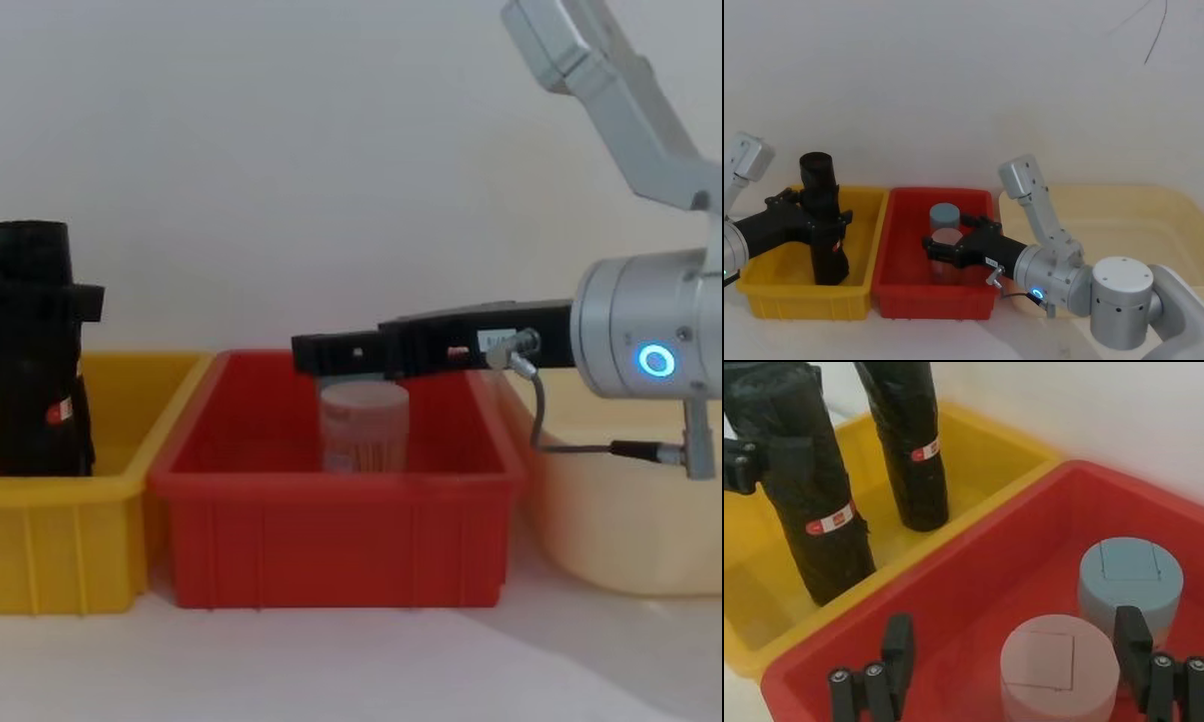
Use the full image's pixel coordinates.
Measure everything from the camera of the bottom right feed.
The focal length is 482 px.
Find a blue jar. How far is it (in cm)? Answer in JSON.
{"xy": [1130, 580], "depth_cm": 23.1}
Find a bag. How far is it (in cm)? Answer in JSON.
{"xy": [811, 489], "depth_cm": 26.4}
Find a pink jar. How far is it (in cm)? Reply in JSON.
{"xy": [1055, 668], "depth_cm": 19.5}
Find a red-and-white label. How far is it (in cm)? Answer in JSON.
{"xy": [833, 520], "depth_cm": 28.4}
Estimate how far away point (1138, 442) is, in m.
0.318
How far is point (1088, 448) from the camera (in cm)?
35.1
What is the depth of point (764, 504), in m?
0.368
